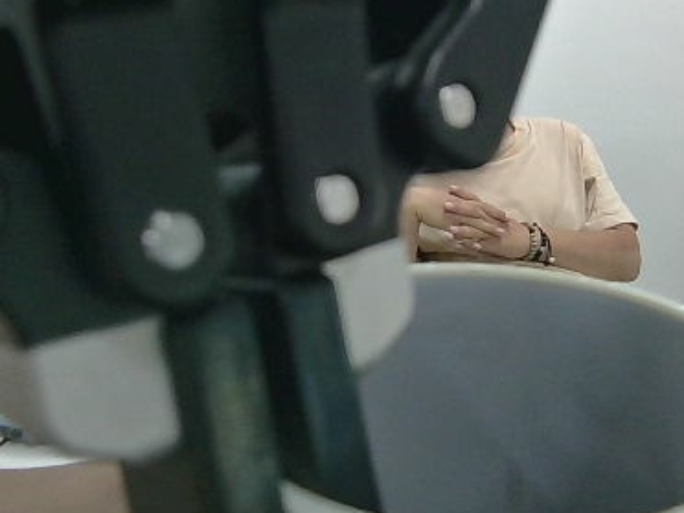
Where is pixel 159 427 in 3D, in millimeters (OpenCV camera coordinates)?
(-19, 18, 92)

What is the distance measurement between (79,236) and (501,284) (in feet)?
0.312

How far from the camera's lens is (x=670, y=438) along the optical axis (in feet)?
0.470

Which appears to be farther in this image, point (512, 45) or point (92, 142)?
point (512, 45)

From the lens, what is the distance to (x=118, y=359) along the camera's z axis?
0.286 ft

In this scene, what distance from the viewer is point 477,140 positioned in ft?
0.339

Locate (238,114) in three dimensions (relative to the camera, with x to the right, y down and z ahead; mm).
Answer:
(-11, -15, 91)

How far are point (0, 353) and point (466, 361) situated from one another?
3.77 inches

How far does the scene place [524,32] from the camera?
10.5 centimetres

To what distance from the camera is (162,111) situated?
0.078 meters

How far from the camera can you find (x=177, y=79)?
0.078 m

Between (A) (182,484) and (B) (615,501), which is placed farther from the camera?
(B) (615,501)

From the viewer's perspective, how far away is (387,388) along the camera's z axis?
6.25 inches

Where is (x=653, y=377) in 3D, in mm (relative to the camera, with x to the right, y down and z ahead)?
(54, 21, 147)

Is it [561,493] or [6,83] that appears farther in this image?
[561,493]

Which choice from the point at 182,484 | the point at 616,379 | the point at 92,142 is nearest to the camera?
the point at 92,142

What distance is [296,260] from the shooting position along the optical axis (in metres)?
0.094

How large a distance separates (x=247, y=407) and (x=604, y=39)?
2594 millimetres

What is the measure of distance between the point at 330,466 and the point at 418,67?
0.048 meters

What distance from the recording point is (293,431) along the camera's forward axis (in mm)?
100

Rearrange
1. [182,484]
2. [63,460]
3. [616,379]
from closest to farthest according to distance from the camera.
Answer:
[182,484] < [616,379] < [63,460]
